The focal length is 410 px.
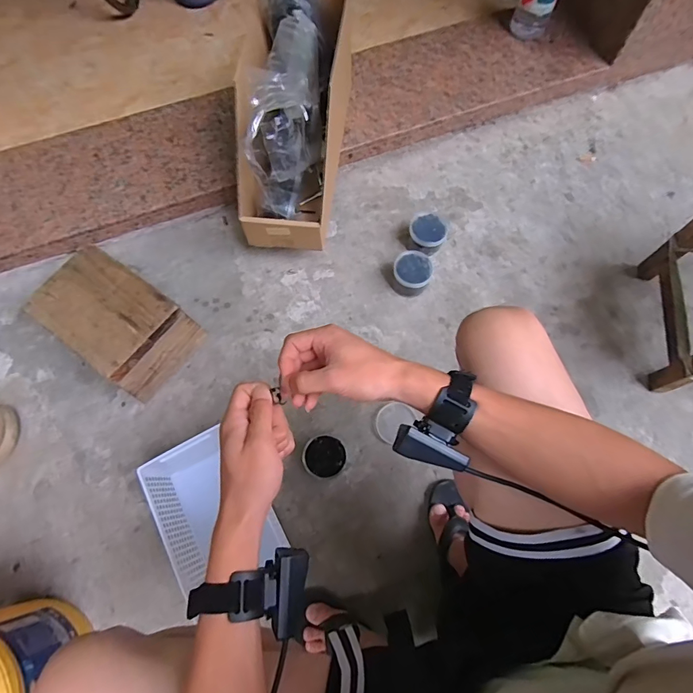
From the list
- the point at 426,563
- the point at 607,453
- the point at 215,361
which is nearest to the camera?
the point at 607,453

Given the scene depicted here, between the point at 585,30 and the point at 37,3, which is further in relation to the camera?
the point at 37,3

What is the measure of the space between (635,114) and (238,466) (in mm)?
1211

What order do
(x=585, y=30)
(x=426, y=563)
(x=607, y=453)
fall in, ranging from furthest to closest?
(x=585, y=30), (x=426, y=563), (x=607, y=453)

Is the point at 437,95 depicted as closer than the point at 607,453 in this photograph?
No

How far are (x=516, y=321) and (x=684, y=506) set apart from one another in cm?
20.8

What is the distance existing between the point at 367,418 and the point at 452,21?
993mm

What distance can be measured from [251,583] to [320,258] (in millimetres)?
704

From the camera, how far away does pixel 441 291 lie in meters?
0.887

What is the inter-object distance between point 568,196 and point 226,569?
1.017m

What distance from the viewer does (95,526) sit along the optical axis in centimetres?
74.7

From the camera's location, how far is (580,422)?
355 millimetres

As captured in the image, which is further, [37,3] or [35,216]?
[37,3]

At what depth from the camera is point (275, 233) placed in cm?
80.8

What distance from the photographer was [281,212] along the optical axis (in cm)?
76.8

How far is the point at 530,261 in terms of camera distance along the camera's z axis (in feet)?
3.009

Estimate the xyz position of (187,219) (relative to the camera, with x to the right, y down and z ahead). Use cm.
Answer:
(-36.7, -29.3, 94.0)

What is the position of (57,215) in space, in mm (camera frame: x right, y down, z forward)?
(-619, -280, 874)

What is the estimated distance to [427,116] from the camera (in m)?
0.935

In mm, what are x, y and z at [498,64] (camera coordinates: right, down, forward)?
(359, -666, 965)

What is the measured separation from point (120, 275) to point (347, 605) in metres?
0.713

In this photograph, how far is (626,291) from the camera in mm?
879

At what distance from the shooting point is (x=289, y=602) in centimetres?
36.8
